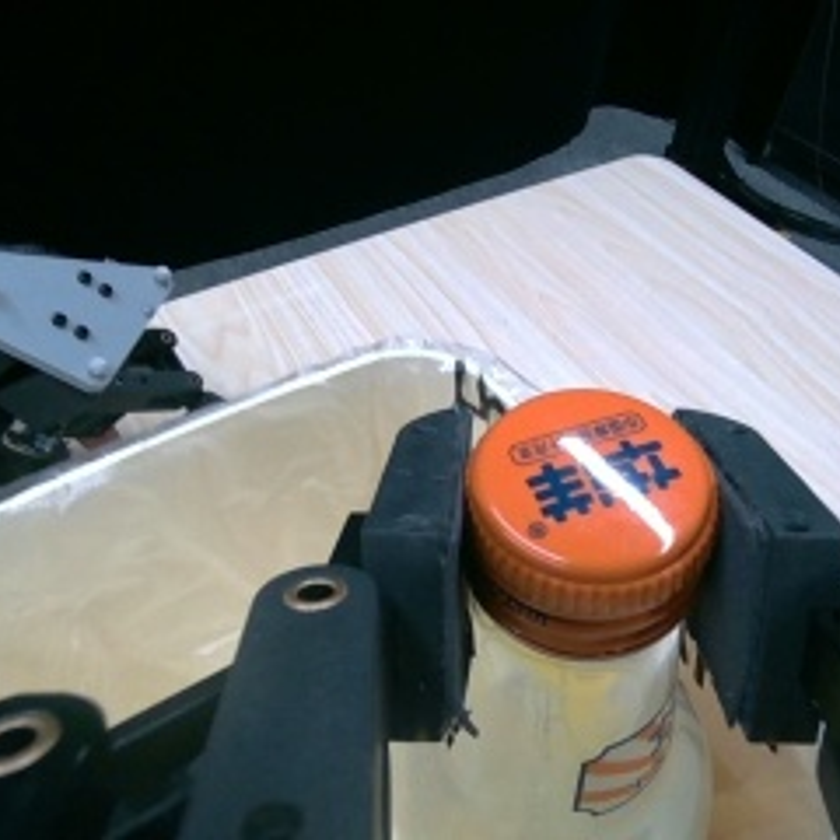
What does the orange cap measure across?
a: 0.6 cm b: 5.2 cm c: 1.2 cm d: 2.5 cm
d
Please report the distance between the lens and the orange cap.
a: 8.1 cm b: 5.1 cm c: 2.0 cm d: 3.2 cm
a
